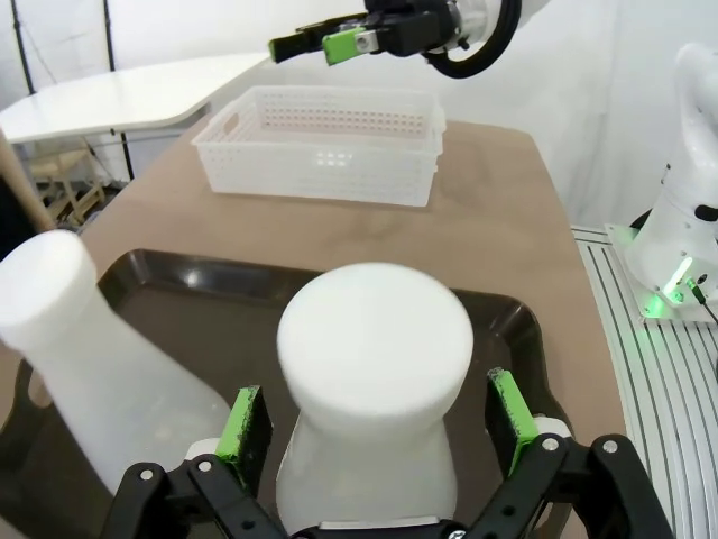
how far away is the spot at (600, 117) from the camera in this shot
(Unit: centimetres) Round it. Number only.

120

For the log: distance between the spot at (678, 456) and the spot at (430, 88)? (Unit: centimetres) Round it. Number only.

126

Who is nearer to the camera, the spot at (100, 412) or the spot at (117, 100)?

spot at (100, 412)

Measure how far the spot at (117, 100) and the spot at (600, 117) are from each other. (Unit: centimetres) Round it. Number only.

154

